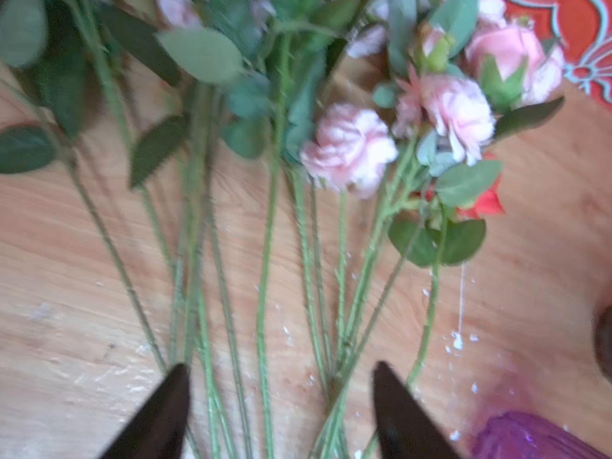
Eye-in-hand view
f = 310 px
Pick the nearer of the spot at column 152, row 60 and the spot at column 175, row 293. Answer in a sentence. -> The spot at column 152, row 60 is in front.
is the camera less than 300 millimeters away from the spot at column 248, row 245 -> yes
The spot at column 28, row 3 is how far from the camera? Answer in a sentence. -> I'd say 155 millimeters.
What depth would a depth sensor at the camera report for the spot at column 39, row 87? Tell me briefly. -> About 177 millimeters from the camera.
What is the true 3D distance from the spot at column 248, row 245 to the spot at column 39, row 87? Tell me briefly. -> 173 millimeters
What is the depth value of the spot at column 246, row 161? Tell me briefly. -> Roughly 248 millimeters from the viewpoint.
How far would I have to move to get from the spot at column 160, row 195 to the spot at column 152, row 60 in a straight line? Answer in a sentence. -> I get 87 millimeters.
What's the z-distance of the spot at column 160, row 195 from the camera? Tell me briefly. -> About 218 millimeters.
